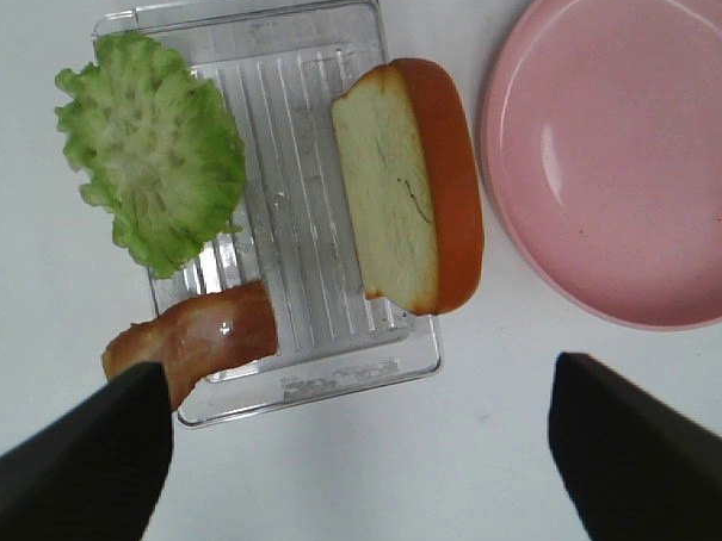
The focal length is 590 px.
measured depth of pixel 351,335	34 cm
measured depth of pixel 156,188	29 cm
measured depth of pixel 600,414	10 cm
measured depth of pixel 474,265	21 cm
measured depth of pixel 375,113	24 cm
